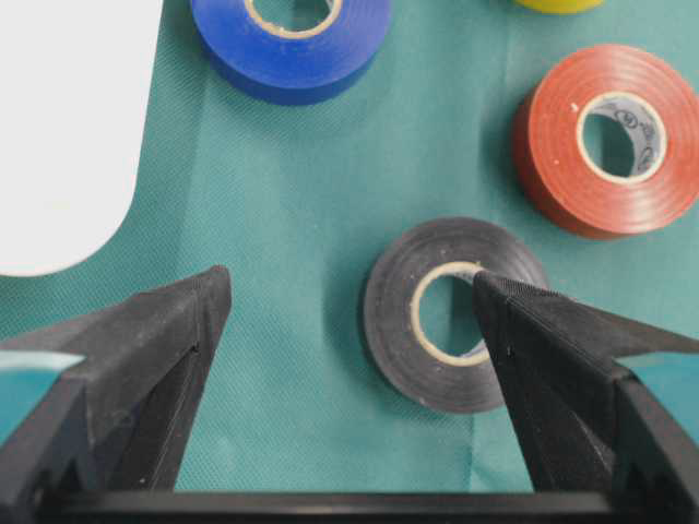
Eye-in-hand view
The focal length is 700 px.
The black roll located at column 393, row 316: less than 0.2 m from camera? No
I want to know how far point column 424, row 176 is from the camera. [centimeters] About 27 cm
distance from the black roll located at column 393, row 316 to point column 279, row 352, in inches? About 2 in
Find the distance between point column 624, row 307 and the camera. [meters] About 0.27 m
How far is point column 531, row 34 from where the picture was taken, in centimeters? About 29 cm
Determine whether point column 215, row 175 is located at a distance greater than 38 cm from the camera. No
